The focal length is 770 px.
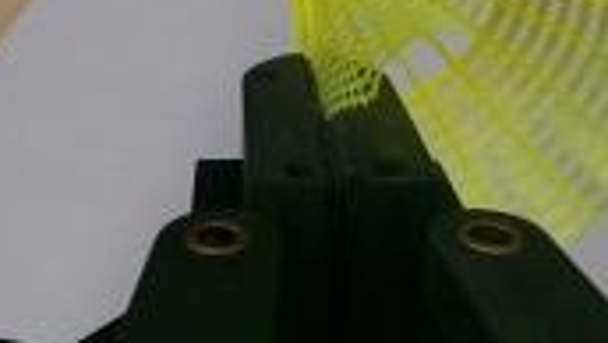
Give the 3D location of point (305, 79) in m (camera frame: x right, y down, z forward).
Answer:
(0.000, -0.014, 0.114)

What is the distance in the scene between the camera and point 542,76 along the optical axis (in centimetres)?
11.6

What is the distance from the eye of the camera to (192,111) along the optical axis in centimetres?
30.0

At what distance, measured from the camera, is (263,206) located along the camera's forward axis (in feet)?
0.28

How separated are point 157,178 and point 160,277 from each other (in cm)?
21.9

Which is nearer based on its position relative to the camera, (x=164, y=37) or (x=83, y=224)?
(x=83, y=224)

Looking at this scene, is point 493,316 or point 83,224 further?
point 83,224

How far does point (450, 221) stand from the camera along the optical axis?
0.08 m

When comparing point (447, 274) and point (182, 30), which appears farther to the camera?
point (182, 30)

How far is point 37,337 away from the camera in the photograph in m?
0.26

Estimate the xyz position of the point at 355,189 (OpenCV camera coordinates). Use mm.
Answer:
(5, 2, 83)

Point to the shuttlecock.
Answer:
(500, 51)

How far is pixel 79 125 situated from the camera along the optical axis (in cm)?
30.2

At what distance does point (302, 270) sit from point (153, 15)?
26.4 centimetres

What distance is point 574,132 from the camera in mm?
113

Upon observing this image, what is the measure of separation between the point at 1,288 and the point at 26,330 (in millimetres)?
20

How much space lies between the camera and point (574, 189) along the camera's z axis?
11.4 centimetres
